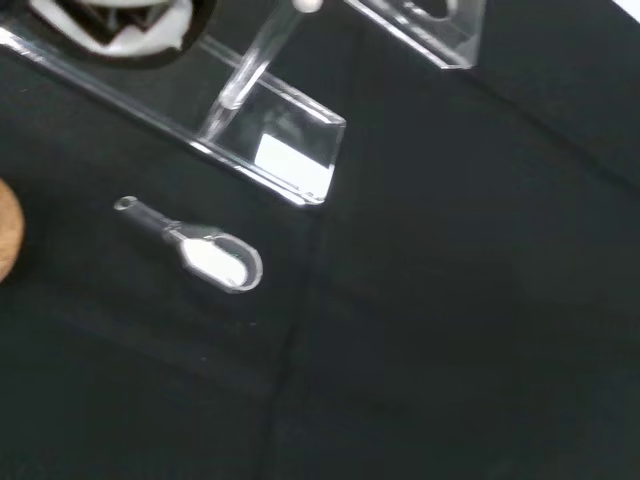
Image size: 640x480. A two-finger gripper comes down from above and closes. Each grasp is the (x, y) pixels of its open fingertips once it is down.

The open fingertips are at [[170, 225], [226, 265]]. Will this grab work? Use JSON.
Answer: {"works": false, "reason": "slips"}

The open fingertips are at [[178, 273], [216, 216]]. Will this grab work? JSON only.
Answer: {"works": true}

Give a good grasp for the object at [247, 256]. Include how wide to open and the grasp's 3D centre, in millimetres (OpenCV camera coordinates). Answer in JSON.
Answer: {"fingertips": [[178, 260], [205, 221]], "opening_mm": 37, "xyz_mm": [-92, -1, 428]}

